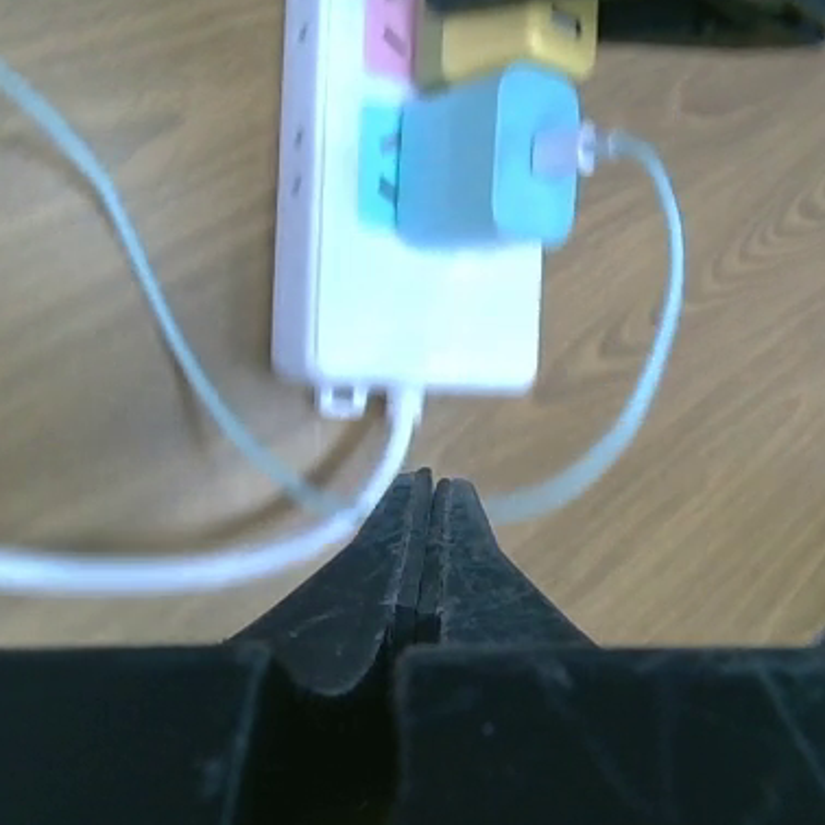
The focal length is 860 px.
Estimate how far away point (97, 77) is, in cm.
21.9
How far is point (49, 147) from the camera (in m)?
0.21
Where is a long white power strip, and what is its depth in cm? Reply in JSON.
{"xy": [372, 311], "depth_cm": 23.3}
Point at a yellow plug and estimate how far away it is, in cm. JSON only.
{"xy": [459, 46], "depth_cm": 21.2}
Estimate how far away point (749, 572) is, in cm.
37.6
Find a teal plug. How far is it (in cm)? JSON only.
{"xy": [474, 180], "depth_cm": 20.5}
